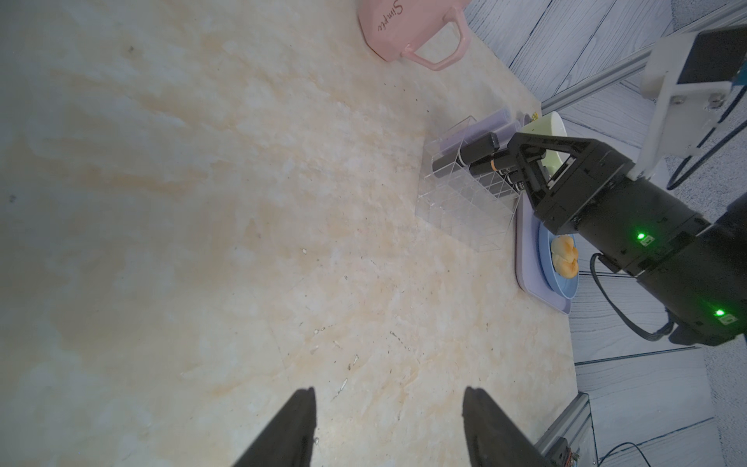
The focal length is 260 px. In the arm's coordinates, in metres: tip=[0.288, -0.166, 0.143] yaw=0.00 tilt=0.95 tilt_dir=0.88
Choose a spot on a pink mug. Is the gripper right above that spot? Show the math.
Pink mug: pixel (398, 23)
Spot straight below the gripper: (265, 352)
Gap right in the picture ≈ 0.085 m
Gap up in the picture ≈ 0.291 m
Picture right, in the arm's axes = (cos(yaw), sin(yaw)) = (cos(0.00), sin(0.00)) = (1.000, 0.000)
Picture up, in the arm's axes = (-sin(yaw), cos(yaw)) = (0.000, 1.000)
Move = gap right * picture right + gap up * picture up = 0.085 * (1.000, 0.000) + 0.291 * (0.000, 1.000) = (0.085, 0.291) m
Goal = tip + move = (0.288, -0.166) + (0.085, 0.291) = (0.373, 0.125) m
Distance to move = sqrt(0.085^2 + 0.291^2) = 0.303 m
Lined up (within 0.02 m)? 0.303 >= 0.02, so no
